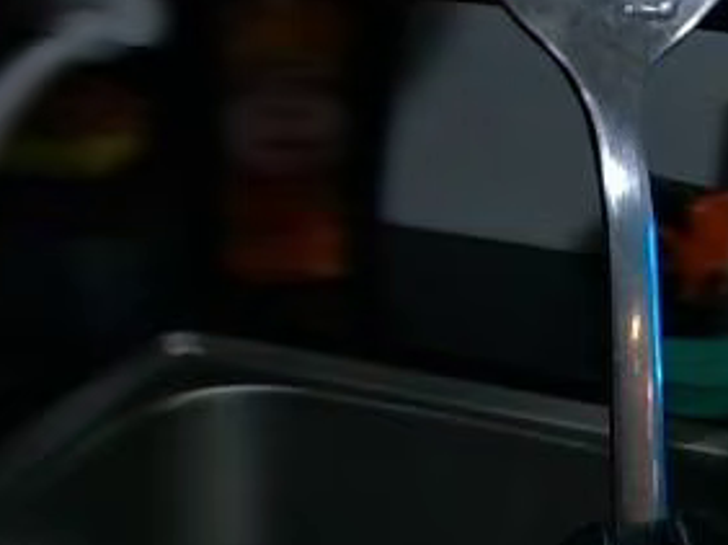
Q: Give me the depth of the point at (x=238, y=486). In inches, please. Format: JSON
A: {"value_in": 27.8}
Q: What is the depth value of the point at (x=259, y=432) in inches? Format: JSON
A: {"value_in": 27.5}
Q: please estimate depth for the point at (x=336, y=417)
In inches, please. Format: JSON
A: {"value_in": 27.2}
Q: Relative to the camera, is the point at (x=597, y=68) nearer than the point at (x=331, y=264)? Format: JSON
A: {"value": true}
Q: How far is it from the point at (x=620, y=306) over to the point at (x=220, y=461) in inches? Format: JSON
A: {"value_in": 23.6}
Q: Between the point at (x=238, y=486) and the point at (x=336, y=417), what's the distance in inches? Format: JSON
A: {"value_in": 3.2}
